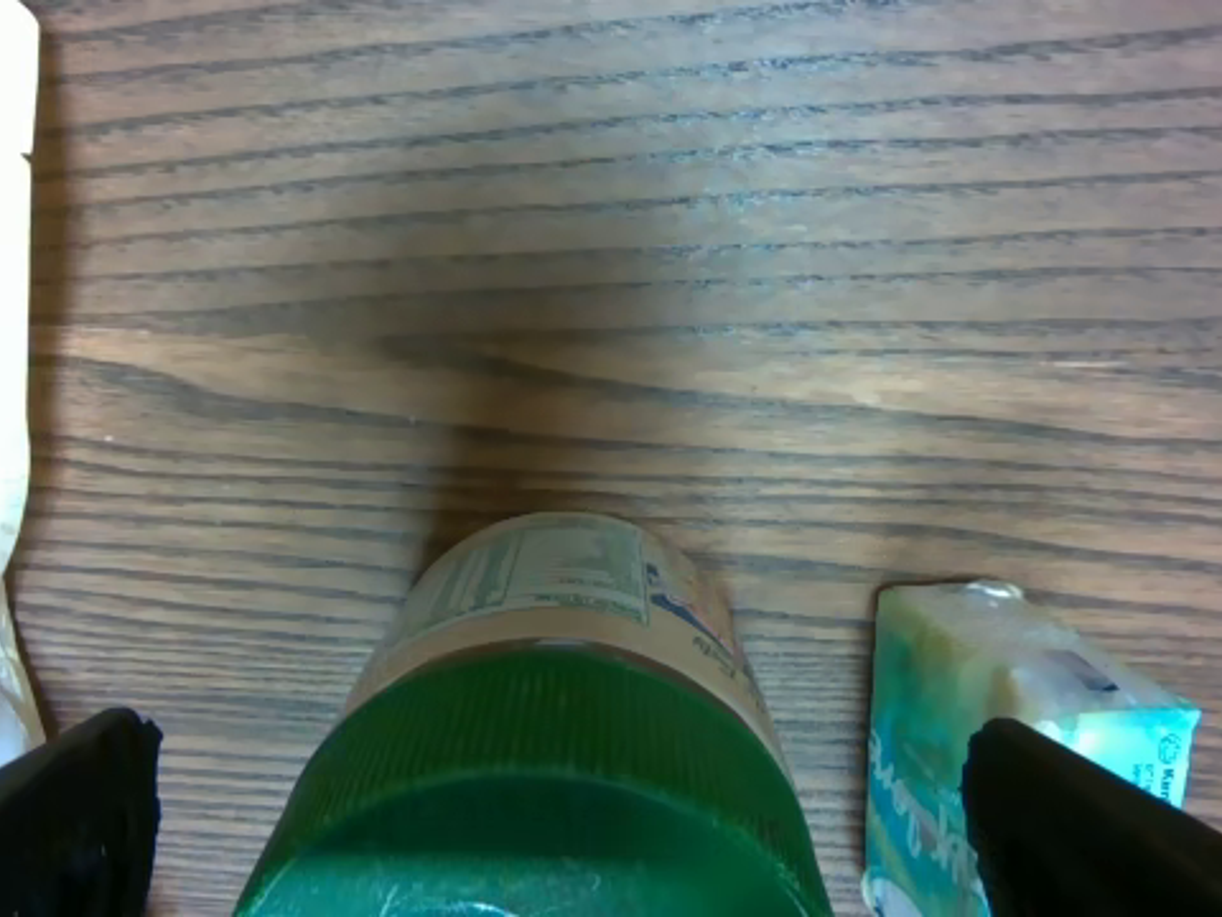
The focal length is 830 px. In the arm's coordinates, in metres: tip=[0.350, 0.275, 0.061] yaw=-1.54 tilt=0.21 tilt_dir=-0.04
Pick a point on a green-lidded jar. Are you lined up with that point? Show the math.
Green-lidded jar: pixel (548, 775)
Spot straight below the gripper: (581, 758)
Gap right in the picture ≈ -0.003 m
Gap up in the picture ≈ 0.008 m, after correcting for the viewing angle (in raw pixels, the point is below the landing spot)
Picture right, in the arm's axes = (cos(yaw), sin(yaw)) = (cos(-1.54), sin(-1.54)) = (0.031, -1.000)
Picture up, in the arm's axes = (-sin(yaw), cos(yaw)) = (1.000, 0.031)
Move = gap right * picture right + gap up * picture up = -0.003 * (0.031, -1.000) + 0.008 * (1.000, 0.031) = (0.008, 0.003) m
Target = tip + move = (0.350, 0.275) + (0.008, 0.003) = (0.358, 0.278) m
Length of the move = sqrt(0.008^2 + 0.003^2) = 0.009 m
Lined up (within 0.02 m)? 0.009 < 0.02, so yes
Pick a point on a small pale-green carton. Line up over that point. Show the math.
Small pale-green carton: pixel (978, 661)
Spot straight below the gripper: (581, 758)
Gap right in the picture ≈ 0.063 m
Gap up in the picture ≈ -0.004 m
Picture right, in the arm's axes = (cos(yaw), sin(yaw)) = (cos(-1.54), sin(-1.54)) = (0.031, -1.000)
Picture up, in the arm's axes = (-sin(yaw), cos(yaw)) = (1.000, 0.031)
Move = gap right * picture right + gap up * picture up = 0.063 * (0.031, -1.000) + (-0.004) * (1.000, 0.031) = (-0.002, -0.063) m
Target = tip + move = (0.350, 0.275) + (-0.002, -0.063) = (0.348, 0.212) m
Length of the move = sqrt((-0.002)^2 + (-0.063)^2) = 0.063 m
Lined up already (within 0.02 m)? 0.063 >= 0.02, so no
